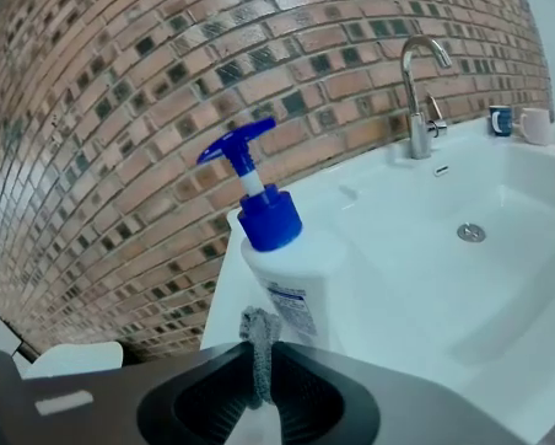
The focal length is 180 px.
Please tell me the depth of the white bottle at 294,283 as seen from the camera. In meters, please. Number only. 0.083
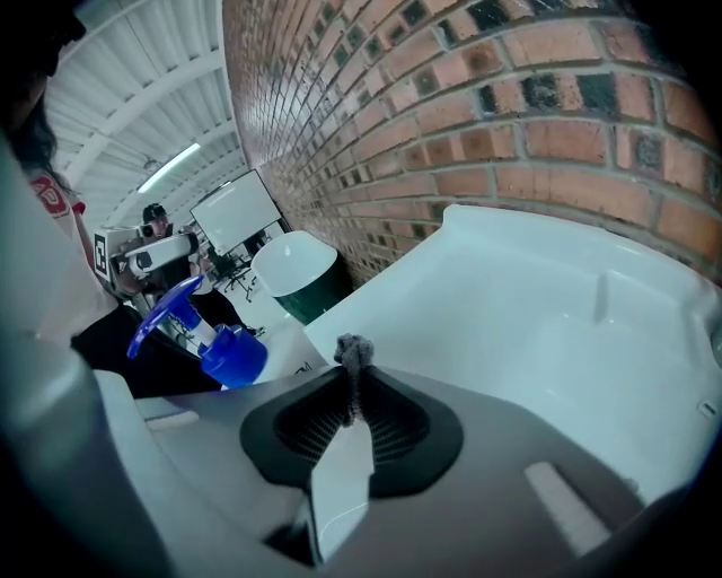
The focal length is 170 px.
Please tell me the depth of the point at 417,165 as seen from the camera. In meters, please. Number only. 0.301
